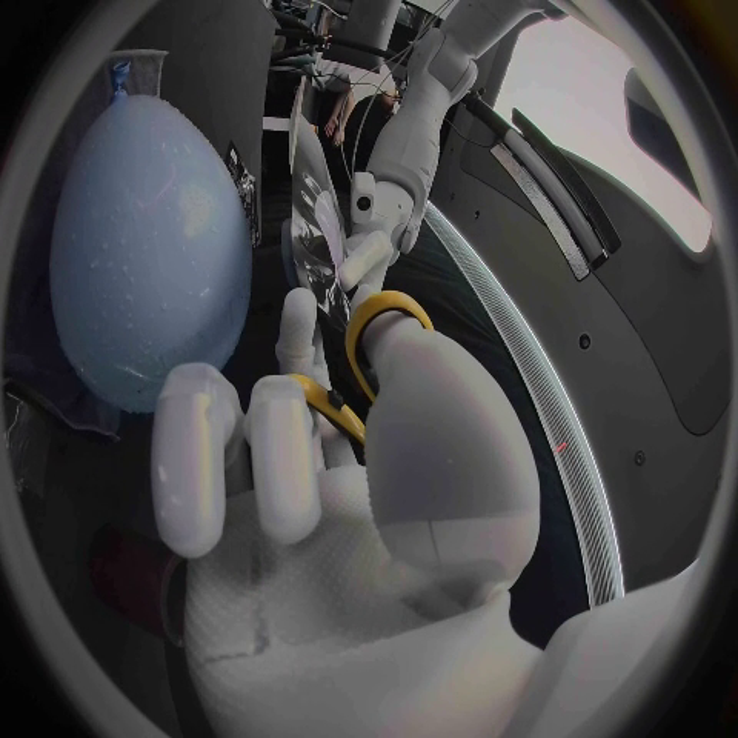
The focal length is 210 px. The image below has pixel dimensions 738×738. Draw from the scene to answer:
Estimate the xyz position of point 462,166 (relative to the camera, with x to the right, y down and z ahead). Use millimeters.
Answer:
(1090, -1788, 1729)

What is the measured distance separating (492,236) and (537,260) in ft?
1.683

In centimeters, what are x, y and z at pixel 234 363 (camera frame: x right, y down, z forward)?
(-48.2, -1.4, 68.7)

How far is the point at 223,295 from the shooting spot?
0.361 ft

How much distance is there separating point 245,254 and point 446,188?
277.0 cm

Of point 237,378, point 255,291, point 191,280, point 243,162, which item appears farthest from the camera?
point 255,291

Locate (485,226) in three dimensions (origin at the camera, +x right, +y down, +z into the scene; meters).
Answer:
(1.123, -1.049, 1.556)

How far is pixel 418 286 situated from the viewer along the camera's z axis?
1410 millimetres

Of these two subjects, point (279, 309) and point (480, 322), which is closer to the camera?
point (279, 309)

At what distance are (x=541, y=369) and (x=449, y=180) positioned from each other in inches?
79.61

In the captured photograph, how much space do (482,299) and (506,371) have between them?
2.099 ft

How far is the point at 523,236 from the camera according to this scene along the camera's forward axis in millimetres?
1184

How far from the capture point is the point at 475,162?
1.530m

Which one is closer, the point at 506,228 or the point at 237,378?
the point at 237,378

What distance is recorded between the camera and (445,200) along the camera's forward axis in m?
2.088

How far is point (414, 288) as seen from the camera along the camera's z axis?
4.514 ft

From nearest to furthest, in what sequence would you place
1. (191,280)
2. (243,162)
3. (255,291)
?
(191,280), (243,162), (255,291)

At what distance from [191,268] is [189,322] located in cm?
2.4

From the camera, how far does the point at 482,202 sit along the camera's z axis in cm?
155.3

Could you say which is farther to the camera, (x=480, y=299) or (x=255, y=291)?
(x=480, y=299)

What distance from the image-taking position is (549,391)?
40.62 inches

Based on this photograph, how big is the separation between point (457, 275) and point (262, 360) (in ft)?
5.794

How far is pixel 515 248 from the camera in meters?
1.268
